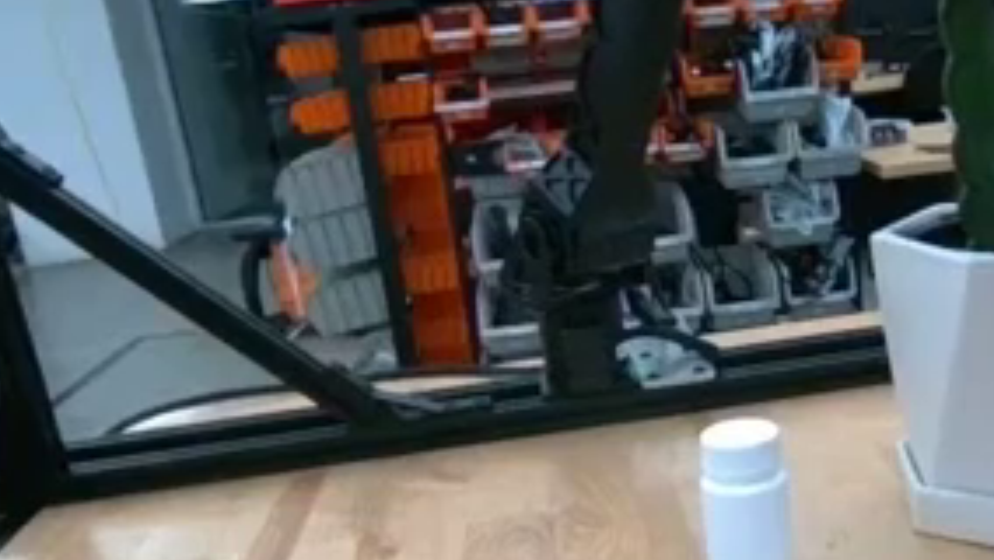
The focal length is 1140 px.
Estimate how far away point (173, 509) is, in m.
0.691
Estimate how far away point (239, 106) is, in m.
4.682
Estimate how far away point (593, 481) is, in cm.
65.5
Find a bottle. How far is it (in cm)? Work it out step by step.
Position in the image: (740, 446)
Endpoints: (706, 503), (789, 498)
Span in the image = √((789 - 706)² + (503 - 498)²) = 83 px
Real span ≈ 3.7 cm
Depth = focal length × real span / span in the image = 1140 × 3.7 / 83 = 50.8 cm
